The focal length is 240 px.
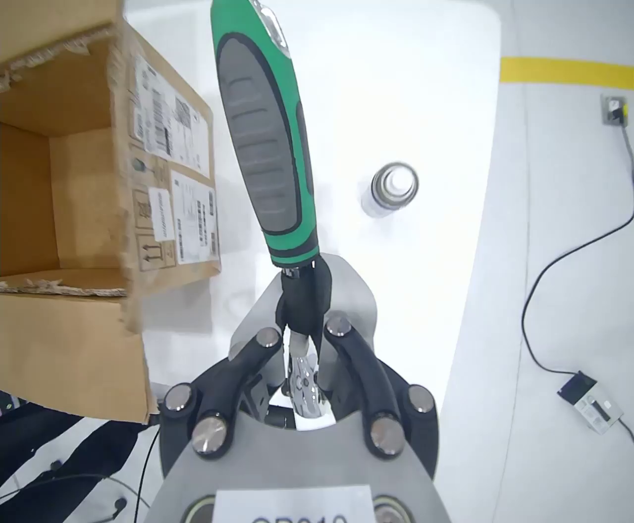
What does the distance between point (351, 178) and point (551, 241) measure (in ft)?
3.028

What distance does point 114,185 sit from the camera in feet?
1.180

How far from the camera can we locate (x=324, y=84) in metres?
0.301

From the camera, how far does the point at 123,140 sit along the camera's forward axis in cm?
18.9

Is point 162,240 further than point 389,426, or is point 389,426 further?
point 162,240

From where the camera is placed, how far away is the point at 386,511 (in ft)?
0.171

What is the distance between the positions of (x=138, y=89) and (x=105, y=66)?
5.2 cm

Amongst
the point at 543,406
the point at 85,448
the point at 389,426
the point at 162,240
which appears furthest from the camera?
the point at 543,406

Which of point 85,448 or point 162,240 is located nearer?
point 162,240

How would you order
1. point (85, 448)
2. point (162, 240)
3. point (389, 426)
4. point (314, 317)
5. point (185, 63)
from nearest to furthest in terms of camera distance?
point (389, 426) → point (314, 317) → point (162, 240) → point (185, 63) → point (85, 448)

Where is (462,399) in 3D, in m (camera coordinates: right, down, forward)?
(0.622, 0.549, 0.951)

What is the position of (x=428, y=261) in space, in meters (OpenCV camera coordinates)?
(0.160, -0.002, 0.320)

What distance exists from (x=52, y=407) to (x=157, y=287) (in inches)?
6.64

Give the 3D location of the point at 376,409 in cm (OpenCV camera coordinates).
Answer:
(1.8, 3.9, 6.4)

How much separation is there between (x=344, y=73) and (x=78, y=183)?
17.12 inches

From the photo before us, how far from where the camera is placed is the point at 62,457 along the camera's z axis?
3.756 ft

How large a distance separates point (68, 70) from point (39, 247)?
307 mm

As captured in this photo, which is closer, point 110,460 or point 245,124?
point 245,124

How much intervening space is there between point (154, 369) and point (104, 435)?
0.669 m

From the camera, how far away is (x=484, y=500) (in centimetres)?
99.0

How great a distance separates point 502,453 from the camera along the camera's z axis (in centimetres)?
95.9

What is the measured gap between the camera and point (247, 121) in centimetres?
6.8

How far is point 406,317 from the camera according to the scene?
1.096 feet
